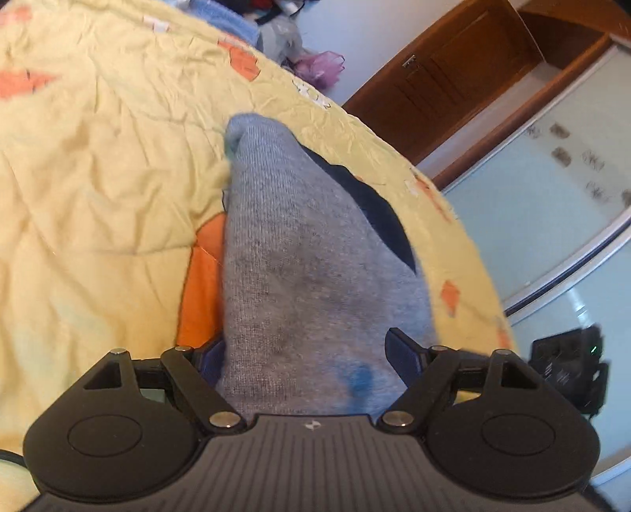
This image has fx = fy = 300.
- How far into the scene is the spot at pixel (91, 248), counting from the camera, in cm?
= 11.9
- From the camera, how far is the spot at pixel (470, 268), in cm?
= 62.2
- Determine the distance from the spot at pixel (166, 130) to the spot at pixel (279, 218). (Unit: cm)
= 13.1
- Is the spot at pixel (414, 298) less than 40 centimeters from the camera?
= Yes.
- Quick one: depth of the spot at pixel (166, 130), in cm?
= 20.1
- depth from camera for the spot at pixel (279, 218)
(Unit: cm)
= 17.2
